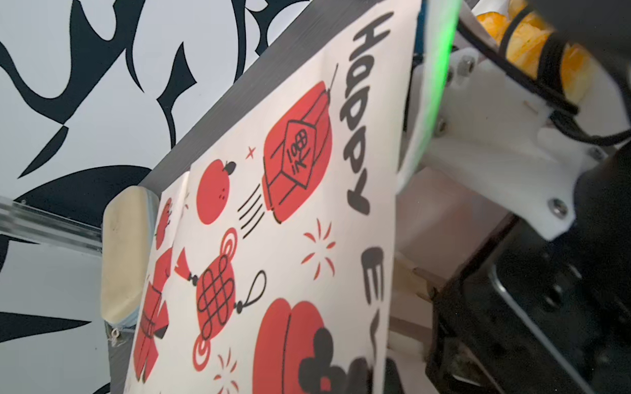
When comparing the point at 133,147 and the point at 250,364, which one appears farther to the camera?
the point at 133,147

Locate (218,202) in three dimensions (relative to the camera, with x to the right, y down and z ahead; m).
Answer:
(-0.053, 0.002, 0.207)

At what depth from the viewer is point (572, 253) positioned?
8.7cm

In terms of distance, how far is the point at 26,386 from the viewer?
1.557ft

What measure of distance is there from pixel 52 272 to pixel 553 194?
692mm

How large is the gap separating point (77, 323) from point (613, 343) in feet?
2.150

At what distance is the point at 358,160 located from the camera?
10.7cm

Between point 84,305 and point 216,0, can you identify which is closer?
point 216,0

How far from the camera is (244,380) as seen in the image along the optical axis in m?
0.134

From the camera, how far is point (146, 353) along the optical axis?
9.11 inches

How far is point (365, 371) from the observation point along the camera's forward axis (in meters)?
0.085

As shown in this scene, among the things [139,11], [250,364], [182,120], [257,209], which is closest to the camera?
[250,364]

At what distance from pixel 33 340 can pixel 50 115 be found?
28.3 centimetres

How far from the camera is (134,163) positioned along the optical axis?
2.065 ft

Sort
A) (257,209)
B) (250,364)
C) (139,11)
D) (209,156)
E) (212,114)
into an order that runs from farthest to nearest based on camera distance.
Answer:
(212,114)
(139,11)
(209,156)
(257,209)
(250,364)

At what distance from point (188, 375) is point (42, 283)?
51.4 cm

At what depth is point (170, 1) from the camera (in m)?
0.508

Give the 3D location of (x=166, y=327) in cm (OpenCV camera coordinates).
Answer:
(-8.4, 7.1, 21.8)

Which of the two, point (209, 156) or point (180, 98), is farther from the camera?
point (180, 98)

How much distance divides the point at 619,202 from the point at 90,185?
0.702 metres

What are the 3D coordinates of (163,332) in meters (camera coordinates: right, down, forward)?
(-0.086, 0.074, 0.220)

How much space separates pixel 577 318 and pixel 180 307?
195 millimetres

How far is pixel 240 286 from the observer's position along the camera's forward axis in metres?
0.162
